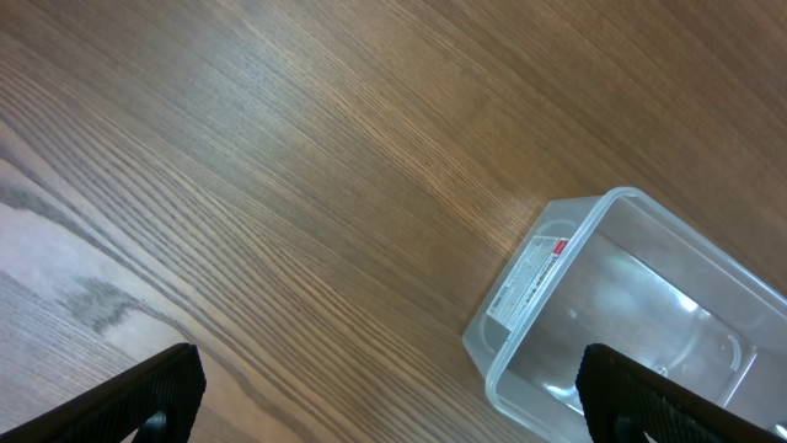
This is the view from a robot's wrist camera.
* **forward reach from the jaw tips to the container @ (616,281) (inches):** 10.0
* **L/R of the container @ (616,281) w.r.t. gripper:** right
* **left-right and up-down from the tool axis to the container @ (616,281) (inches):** right by 8.6; down by 5.9
